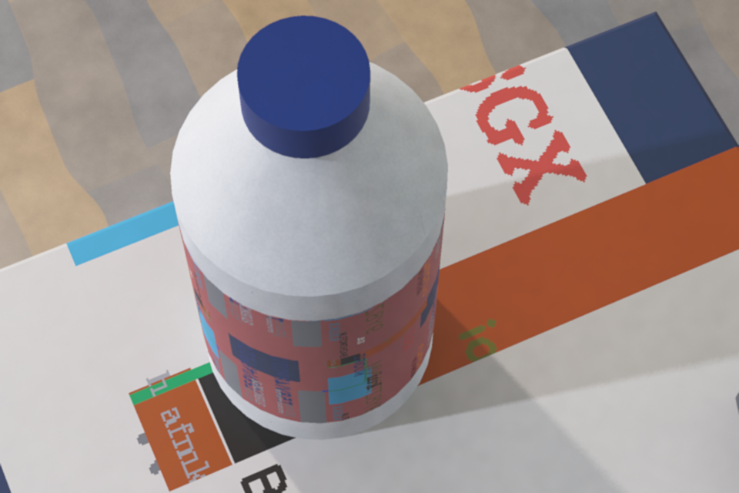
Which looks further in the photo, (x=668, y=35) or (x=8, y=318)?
(x=668, y=35)

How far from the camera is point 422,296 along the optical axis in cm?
45.1

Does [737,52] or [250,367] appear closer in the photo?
[250,367]

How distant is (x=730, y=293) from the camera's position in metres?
0.529

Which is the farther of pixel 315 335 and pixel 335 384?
pixel 335 384

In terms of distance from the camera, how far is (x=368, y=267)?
0.411 metres

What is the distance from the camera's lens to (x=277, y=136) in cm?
38.2

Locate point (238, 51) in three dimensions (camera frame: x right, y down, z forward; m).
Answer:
(-0.105, -0.156, 1.373)

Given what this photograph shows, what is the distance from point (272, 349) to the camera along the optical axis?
446mm

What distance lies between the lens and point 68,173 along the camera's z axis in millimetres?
1326

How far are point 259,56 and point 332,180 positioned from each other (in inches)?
1.33

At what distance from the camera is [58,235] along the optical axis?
4.275 ft

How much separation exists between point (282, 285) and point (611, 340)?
0.147 meters

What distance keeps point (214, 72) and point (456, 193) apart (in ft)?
2.769

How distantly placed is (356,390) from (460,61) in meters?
0.917

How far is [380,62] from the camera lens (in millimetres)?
1369

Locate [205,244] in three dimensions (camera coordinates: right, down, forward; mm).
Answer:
(-40, 0, 415)
